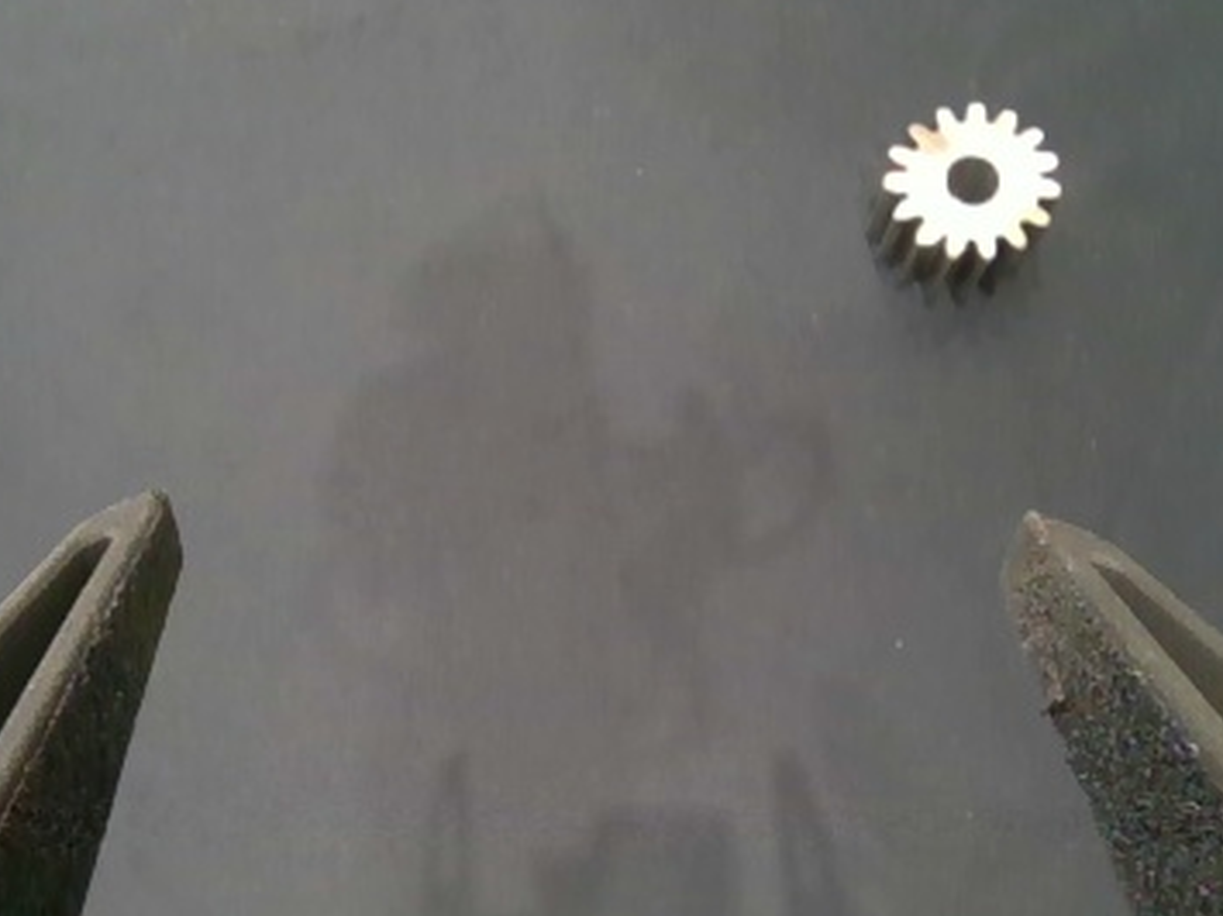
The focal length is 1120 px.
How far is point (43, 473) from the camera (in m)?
0.38
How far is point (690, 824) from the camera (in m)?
0.34
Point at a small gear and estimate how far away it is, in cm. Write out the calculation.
Location: (962, 201)
Opposite edges: (948, 283), (983, 107)
Apparent span = sqrt((983 - 948)**2 + (283 - 107)**2) = 179 px
True span ~ 5.3 cm
Distance = focal length * true span / apparent span = 1120 * 5.3 / 179 = 33.2 cm
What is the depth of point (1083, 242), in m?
0.36
